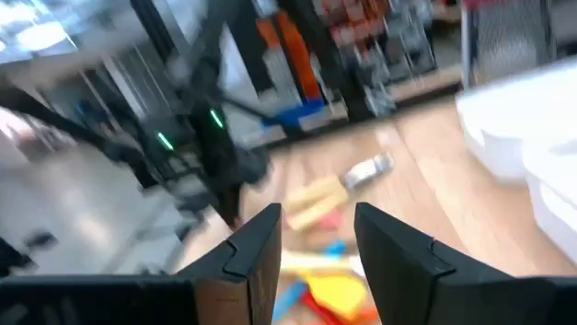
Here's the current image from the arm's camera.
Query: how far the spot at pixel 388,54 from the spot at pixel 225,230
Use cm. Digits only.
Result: 221
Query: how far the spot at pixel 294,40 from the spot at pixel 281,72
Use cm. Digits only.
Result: 48
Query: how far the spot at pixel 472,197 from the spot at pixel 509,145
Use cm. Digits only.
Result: 8
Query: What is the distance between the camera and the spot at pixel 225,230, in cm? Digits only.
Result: 56
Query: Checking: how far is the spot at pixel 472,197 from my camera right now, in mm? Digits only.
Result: 392
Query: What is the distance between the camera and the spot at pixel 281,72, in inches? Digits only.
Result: 119
